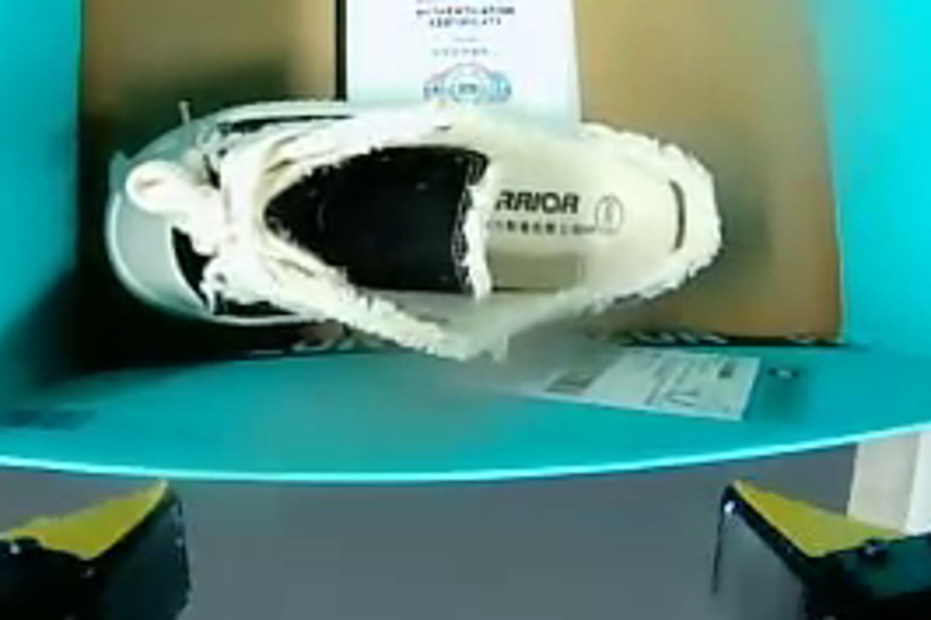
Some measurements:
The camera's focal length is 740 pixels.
Quick check: how far is the white card @ (446, 19) from the shoe @ (446, 232)? No need to be exact.
Answer:
13 centimeters.
Determine whether the shoe is narrower than 16 centimeters. True or false?
Answer:
True.
what depth is the white card @ (446, 19) at
No need to be exact.
Answer:
35 centimeters.
